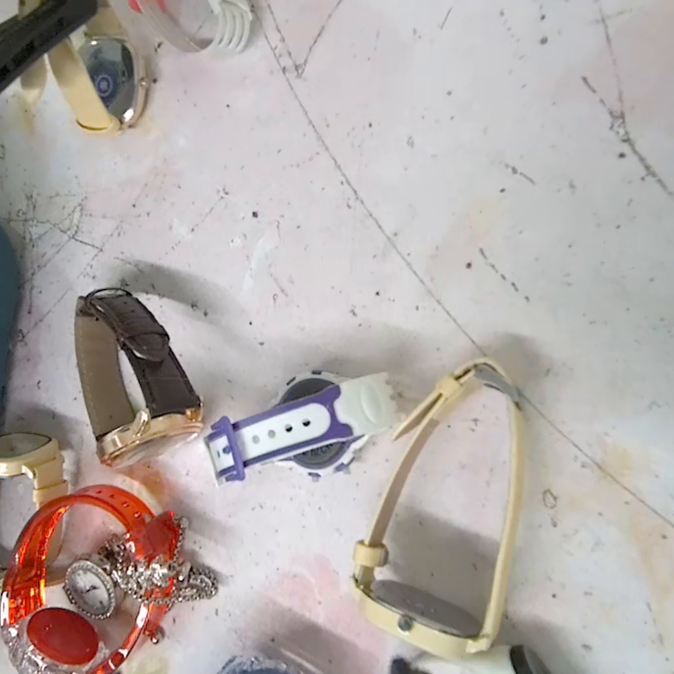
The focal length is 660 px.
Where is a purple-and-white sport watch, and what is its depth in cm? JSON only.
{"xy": [331, 412], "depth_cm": 19.5}
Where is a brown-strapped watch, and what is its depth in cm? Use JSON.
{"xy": [116, 327], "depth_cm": 24.3}
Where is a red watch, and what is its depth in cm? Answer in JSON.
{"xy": [51, 641], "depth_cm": 25.3}
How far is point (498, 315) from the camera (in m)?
0.203
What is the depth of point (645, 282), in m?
0.184
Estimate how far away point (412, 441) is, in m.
0.197
